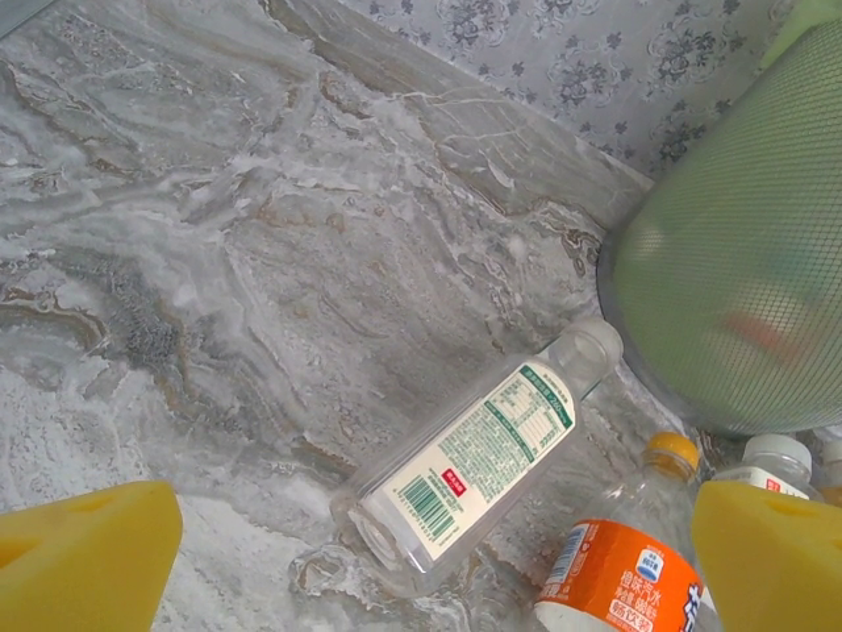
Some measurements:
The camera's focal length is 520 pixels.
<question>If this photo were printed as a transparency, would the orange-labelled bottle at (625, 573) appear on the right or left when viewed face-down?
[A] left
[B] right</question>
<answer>[A]</answer>
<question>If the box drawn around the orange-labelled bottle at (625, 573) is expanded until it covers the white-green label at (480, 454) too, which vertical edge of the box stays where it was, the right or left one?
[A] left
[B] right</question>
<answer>[B]</answer>
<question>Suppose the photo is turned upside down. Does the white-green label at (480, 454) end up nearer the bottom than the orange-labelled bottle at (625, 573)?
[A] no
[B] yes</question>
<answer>[B]</answer>
